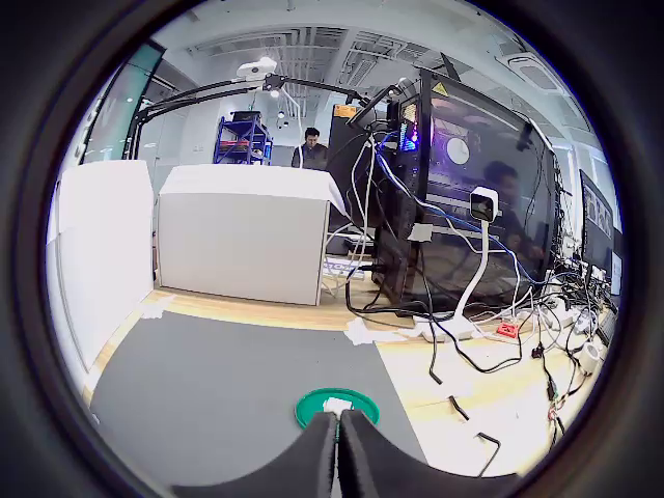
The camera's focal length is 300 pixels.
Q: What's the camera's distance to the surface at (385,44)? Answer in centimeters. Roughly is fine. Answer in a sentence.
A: From where the picture was taken, the surface at (385,44) is about 259cm away.
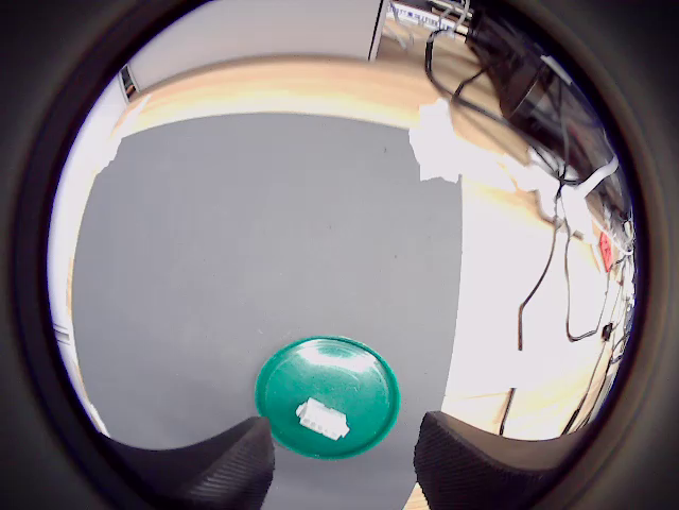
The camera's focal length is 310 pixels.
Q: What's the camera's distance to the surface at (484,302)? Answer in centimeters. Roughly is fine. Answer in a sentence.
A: From where the picture was taken, the surface at (484,302) is about 18cm away.
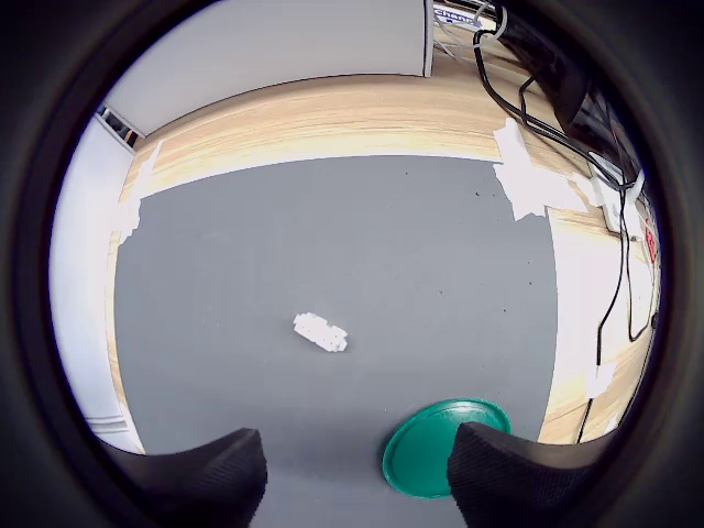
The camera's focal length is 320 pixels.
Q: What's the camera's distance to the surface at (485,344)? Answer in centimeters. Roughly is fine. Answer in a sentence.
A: From where the picture was taken, the surface at (485,344) is about 17cm away.
